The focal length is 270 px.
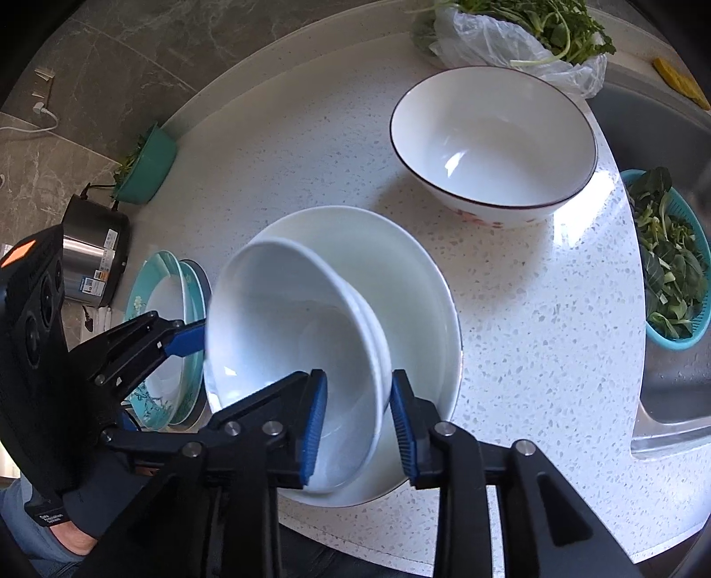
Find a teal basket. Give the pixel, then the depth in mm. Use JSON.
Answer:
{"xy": [146, 164], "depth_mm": 351}

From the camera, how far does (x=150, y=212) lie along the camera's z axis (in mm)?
413

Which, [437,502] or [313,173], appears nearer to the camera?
[437,502]

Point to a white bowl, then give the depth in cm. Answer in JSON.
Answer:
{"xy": [284, 324], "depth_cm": 14.9}

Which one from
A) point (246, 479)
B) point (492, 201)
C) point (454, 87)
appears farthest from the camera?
point (492, 201)

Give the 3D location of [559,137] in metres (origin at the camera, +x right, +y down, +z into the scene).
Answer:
(0.113, -0.094, 0.096)

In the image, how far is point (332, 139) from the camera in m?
0.223

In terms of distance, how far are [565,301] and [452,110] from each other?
13.7cm

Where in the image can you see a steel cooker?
(93, 254)

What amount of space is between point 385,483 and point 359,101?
0.310 meters

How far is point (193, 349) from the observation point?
16.6cm

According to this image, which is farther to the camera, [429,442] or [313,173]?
[313,173]

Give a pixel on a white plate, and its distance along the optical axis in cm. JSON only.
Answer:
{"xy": [417, 275], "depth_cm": 10.9}

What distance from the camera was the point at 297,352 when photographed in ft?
0.500

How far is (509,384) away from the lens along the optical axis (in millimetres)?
134

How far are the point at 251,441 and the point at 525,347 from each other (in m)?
0.145

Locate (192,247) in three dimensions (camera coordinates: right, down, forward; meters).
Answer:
(-0.208, -0.075, 0.294)

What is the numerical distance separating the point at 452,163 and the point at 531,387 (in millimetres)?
159

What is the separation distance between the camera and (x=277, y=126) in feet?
0.876

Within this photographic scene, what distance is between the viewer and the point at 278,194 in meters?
0.238

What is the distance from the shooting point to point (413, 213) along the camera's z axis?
0.579 feet
